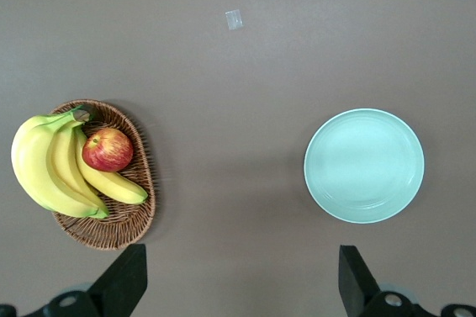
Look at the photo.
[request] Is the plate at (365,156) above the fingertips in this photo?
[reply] Yes.
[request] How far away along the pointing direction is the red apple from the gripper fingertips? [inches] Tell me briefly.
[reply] 14.2 inches forward.
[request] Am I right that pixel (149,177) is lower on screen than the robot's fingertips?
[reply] No.
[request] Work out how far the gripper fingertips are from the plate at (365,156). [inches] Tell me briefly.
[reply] Around 17.2 inches, I'd say.
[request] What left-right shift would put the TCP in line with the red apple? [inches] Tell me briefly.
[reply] My estimate is 9.6 inches left.
